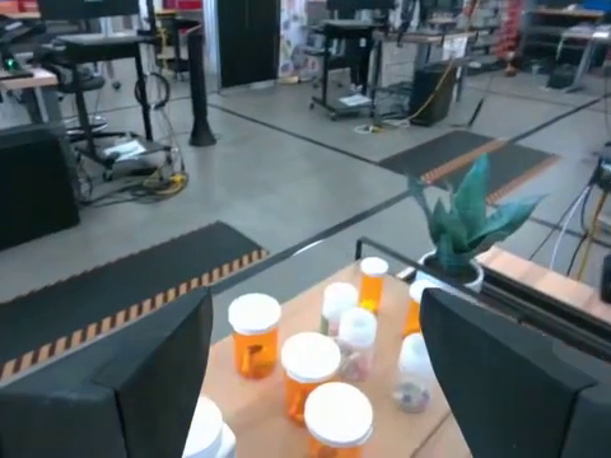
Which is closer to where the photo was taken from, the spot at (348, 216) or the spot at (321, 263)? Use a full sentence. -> Between the spot at (321, 263) and the spot at (348, 216), the nearer to the camera turns out to be the spot at (321, 263).
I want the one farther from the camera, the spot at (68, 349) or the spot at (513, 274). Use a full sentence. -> Ranking the spot at (68, 349) and the spot at (513, 274) by depth, the farther comes out as the spot at (68, 349).
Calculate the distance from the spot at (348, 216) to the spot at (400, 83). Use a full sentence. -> Measured in 3D, the distance from the spot at (348, 216) to the spot at (400, 83) is 2.79 m.
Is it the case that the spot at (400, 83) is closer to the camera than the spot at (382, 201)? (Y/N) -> N
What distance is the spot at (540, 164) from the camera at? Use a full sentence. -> Along the camera's viewing axis, the spot at (540, 164) is 3.57 m out.
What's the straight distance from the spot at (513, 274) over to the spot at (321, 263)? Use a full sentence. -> From the spot at (513, 274) to the spot at (321, 263) it is 1.47 m.
